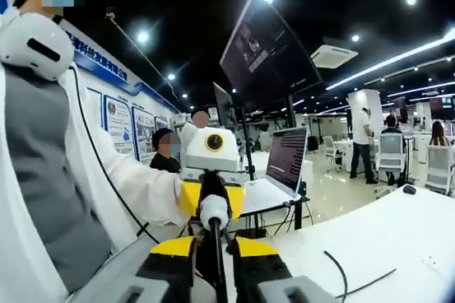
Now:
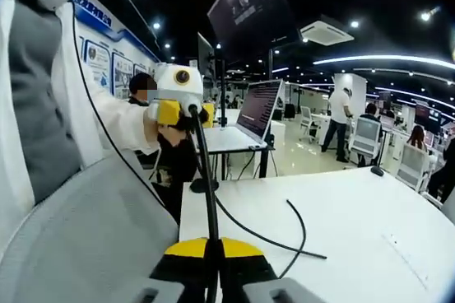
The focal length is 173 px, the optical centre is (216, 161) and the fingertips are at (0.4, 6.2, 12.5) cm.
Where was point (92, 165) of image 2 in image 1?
[123, 250]
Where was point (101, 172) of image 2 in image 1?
[133, 256]
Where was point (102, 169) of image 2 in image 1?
[134, 253]
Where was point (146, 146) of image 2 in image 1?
[178, 217]
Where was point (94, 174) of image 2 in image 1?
[126, 260]
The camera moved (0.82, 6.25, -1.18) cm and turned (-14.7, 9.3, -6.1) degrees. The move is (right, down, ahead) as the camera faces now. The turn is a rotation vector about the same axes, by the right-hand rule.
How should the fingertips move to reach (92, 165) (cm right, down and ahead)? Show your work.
Same point in image 1: (123, 250)
Lens distortion: too large to triangulate
Estimated depth ≈ 23.8 cm
Right of the camera ≈ -21.0 cm
Down from the camera ≈ 0.7 cm
From the fingertips = (right, down, depth) − fingertips = (-21.0, 0.7, 23.8) − (0.4, 6.2, 12.5) = (-21.4, -5.5, 11.3) cm
Between the fingers? no
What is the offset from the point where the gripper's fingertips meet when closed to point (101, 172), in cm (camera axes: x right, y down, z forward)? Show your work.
Same point in image 1: (133, 256)
Lens distortion: too large to triangulate
Estimated depth ≈ 25.1 cm
Right of the camera ≈ -19.9 cm
Down from the camera ≈ 2.0 cm
From the fingertips = (right, down, depth) − fingertips = (-19.9, 2.0, 25.1) − (0.4, 6.2, 12.5) = (-20.3, -4.2, 12.6) cm
Between the fingers? no
